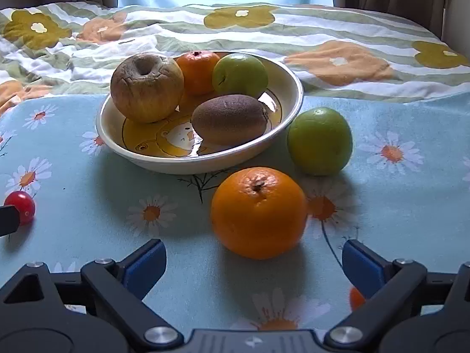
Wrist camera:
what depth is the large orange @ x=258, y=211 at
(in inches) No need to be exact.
7 in
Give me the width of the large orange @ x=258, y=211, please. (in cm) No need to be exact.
6 cm
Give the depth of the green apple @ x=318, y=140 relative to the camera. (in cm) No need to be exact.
23 cm
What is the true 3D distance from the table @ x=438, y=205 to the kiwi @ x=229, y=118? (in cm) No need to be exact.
19 cm
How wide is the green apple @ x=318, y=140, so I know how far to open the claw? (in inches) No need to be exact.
2 in
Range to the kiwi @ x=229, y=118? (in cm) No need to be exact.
26 cm
